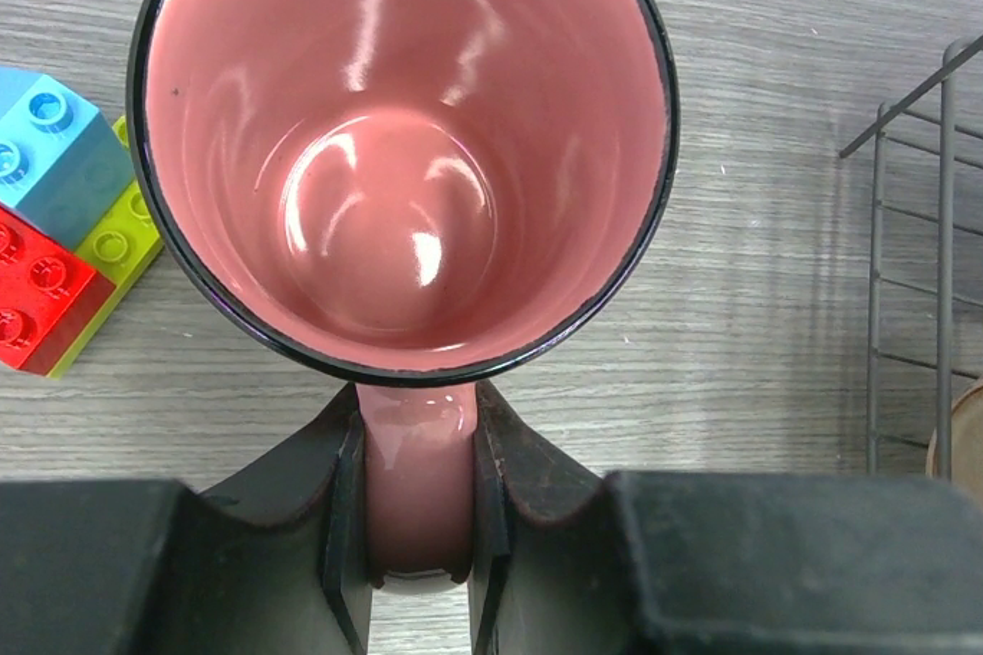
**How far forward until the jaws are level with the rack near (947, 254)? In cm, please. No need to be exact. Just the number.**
6

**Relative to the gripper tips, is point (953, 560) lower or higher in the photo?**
Lower

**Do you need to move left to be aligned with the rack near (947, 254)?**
No

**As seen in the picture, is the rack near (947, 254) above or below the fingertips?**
Above

